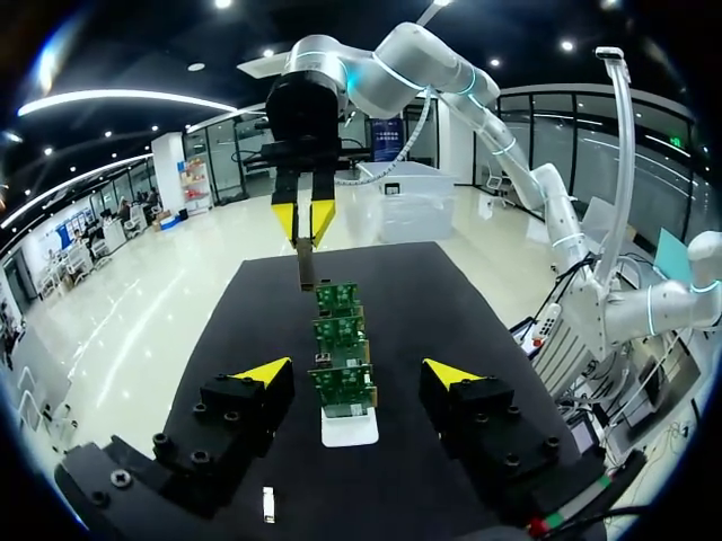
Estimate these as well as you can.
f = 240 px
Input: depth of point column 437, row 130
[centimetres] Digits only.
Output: 471.2
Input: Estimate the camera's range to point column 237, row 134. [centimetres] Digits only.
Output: 446.2
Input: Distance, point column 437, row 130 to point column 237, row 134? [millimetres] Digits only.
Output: 4833
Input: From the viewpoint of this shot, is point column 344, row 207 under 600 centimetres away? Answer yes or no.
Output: Yes.
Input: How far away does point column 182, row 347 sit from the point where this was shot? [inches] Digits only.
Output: 54.5
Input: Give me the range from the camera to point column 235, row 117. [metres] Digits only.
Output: 4.242
